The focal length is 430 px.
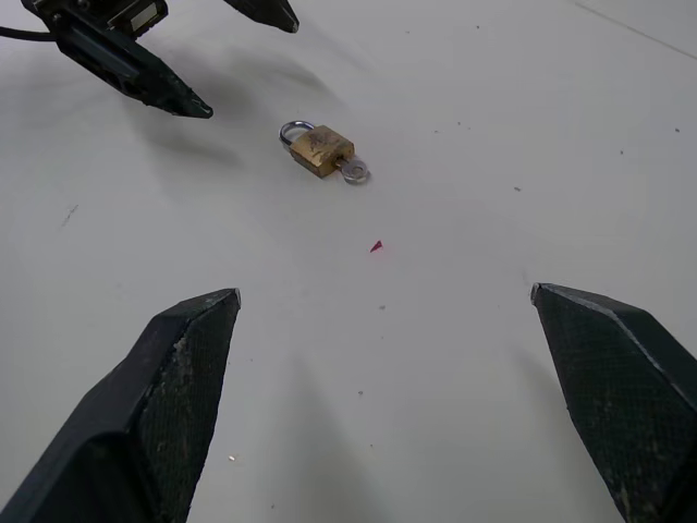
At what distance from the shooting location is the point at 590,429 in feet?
0.257

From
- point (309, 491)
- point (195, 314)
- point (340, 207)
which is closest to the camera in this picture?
point (195, 314)

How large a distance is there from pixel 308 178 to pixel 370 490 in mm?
140

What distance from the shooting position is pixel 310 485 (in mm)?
126

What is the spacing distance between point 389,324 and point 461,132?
120 mm

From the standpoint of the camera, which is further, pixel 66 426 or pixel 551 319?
pixel 551 319

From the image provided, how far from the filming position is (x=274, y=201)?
0.665ft

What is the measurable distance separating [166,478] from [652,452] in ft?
0.240

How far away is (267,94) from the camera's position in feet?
0.835

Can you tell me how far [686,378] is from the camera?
0.201 feet

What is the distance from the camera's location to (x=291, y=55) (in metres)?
0.280

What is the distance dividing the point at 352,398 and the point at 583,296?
0.082 metres

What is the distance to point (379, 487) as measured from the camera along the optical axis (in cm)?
12.5

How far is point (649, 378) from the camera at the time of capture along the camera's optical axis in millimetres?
64

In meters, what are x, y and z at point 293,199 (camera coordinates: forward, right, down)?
(0.202, -0.023, -0.029)

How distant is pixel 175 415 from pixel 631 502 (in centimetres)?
7.4

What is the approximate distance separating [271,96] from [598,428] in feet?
0.771

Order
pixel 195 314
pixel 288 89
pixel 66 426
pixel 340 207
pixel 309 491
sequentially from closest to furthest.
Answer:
pixel 66 426 → pixel 195 314 → pixel 309 491 → pixel 340 207 → pixel 288 89

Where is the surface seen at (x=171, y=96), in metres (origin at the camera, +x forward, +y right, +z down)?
(0.208, -0.084, -0.081)

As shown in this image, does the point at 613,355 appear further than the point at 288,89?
No

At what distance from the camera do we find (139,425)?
57 millimetres

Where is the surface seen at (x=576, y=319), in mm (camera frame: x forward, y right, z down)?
(84, 46, 12)

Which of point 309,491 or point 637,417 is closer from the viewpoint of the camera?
point 637,417
